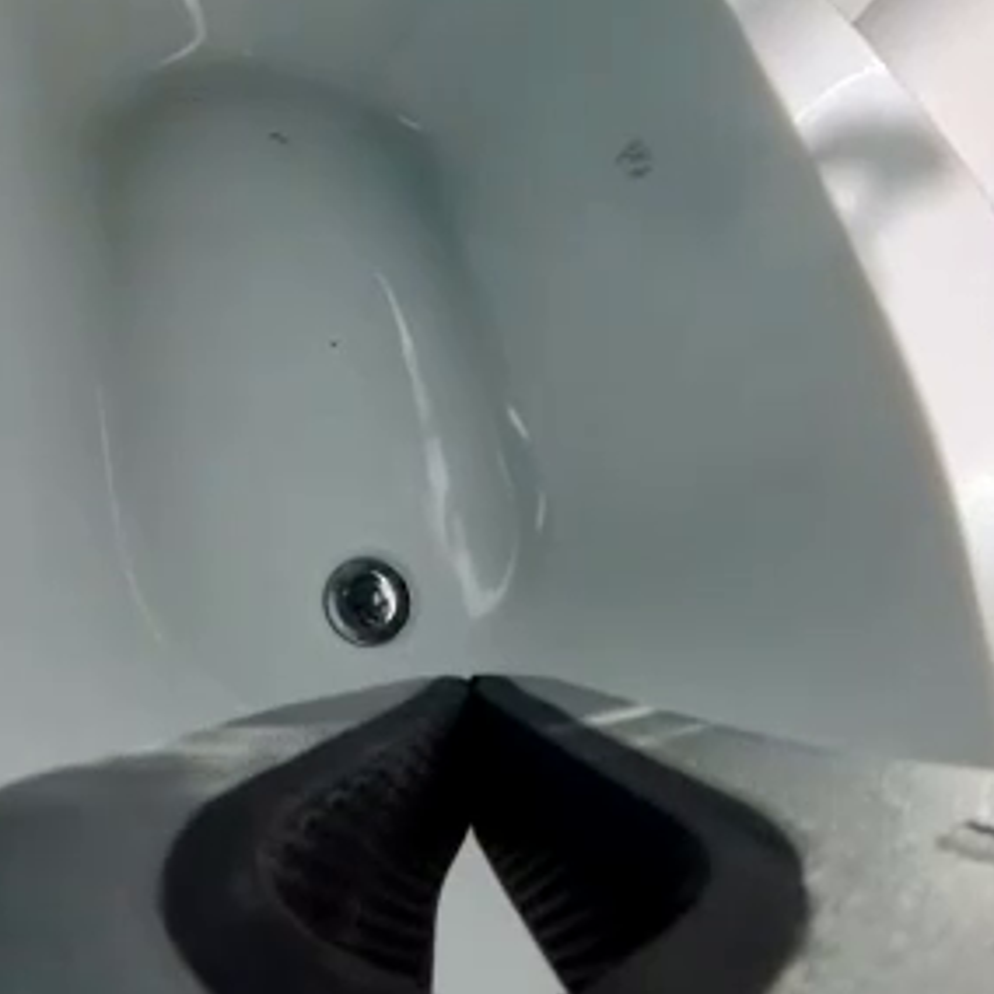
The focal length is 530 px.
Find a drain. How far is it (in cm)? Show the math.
Location: (372, 600)
Edges: (323, 602), (411, 602)
Span in pixels = 411 − 323 = 88 px
Real span ≈ 6.8 cm
Depth = focal length × real span / span in pixels = 530 × 6.8 / 88 = 41.0 cm
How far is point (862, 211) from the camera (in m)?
0.291
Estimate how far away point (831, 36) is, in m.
0.295
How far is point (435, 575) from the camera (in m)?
0.428
